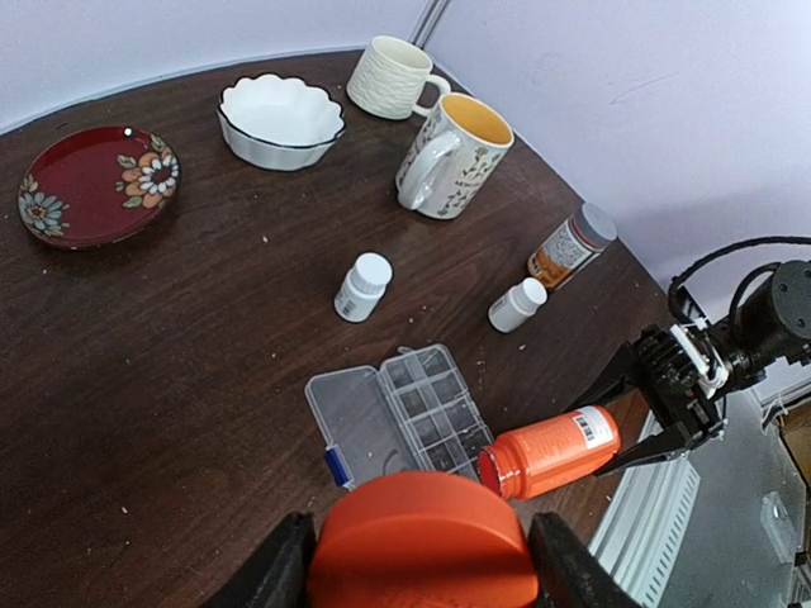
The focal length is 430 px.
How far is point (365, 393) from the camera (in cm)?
33.0
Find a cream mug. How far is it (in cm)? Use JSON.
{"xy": [463, 139], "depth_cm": 37.8}
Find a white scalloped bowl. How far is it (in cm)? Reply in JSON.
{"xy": [280, 123], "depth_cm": 44.1}
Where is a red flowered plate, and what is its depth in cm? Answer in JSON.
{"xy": [103, 183], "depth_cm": 30.6}
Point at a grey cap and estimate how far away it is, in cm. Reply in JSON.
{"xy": [596, 227], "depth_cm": 41.4}
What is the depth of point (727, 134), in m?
0.508
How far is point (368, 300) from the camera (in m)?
0.333
